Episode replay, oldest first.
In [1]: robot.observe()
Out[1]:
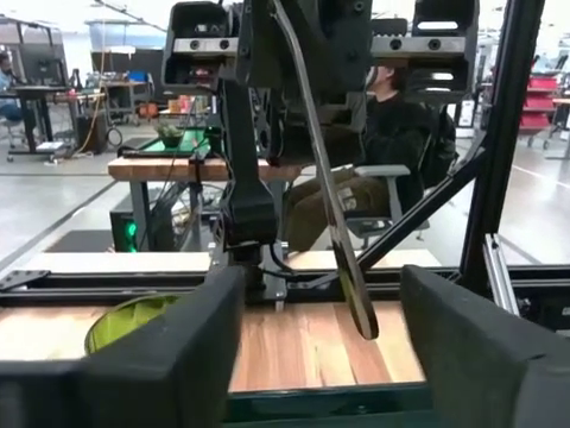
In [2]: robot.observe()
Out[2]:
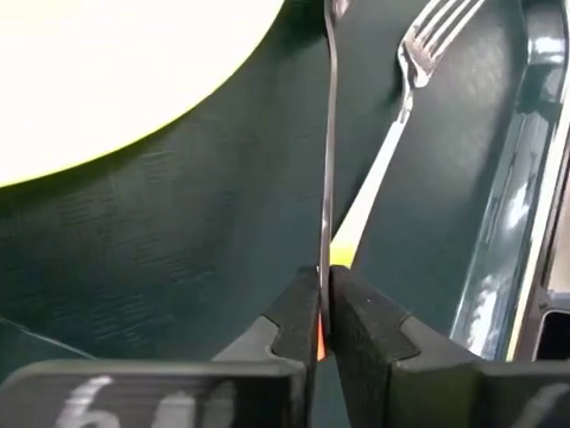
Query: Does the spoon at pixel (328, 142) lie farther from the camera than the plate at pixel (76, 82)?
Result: yes
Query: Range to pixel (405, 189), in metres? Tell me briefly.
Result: Roughly 0.18m.
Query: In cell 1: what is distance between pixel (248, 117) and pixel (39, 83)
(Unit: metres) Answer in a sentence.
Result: It's about 5.34m.
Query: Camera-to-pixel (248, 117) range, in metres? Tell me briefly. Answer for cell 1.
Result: 0.53m from the camera.
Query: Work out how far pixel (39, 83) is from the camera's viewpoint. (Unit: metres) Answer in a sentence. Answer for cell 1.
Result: The camera is 4.74m from pixel (39, 83).
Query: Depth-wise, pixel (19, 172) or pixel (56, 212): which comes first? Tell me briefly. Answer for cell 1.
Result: Should be pixel (56, 212).
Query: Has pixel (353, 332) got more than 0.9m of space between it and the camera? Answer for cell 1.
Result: no
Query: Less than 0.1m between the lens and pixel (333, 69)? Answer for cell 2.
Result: no
